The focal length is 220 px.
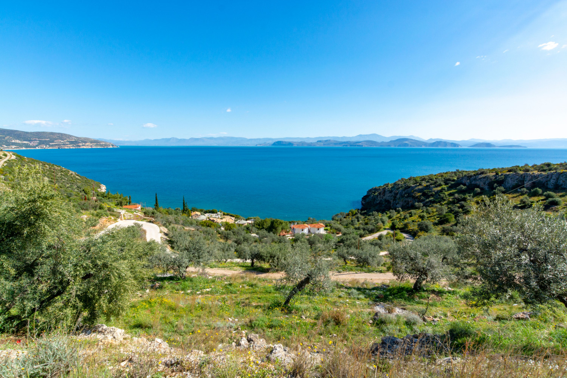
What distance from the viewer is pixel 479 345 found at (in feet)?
21.6

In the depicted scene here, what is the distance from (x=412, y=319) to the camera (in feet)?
34.1

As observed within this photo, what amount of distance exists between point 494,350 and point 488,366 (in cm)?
340

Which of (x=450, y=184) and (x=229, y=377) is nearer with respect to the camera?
(x=229, y=377)

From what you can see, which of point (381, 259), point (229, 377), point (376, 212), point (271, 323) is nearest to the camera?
point (229, 377)

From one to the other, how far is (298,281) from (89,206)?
4356 cm

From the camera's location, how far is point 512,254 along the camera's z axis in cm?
756

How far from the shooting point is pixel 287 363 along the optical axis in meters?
5.54

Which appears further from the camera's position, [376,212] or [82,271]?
[376,212]

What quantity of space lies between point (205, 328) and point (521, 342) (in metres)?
10.6

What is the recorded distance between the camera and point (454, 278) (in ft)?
40.9

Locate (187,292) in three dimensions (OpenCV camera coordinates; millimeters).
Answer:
(-6499, 7037, 15086)

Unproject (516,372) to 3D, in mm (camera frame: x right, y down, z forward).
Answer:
(3992, 3155, 3816)

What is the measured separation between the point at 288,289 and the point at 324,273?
12.3 feet

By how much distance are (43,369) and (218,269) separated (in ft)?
63.6

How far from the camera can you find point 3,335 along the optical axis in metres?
6.84

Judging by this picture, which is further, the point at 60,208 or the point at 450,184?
the point at 450,184

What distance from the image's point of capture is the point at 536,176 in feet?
154

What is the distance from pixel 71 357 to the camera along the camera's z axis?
14.0 feet

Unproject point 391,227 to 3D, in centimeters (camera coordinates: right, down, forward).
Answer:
(2380, 855, 4906)

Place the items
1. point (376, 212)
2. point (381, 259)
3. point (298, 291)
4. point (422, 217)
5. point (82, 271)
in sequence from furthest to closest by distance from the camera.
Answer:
point (376, 212) > point (422, 217) > point (381, 259) > point (298, 291) > point (82, 271)

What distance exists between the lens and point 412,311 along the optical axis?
12094 mm

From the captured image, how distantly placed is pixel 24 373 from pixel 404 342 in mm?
9153
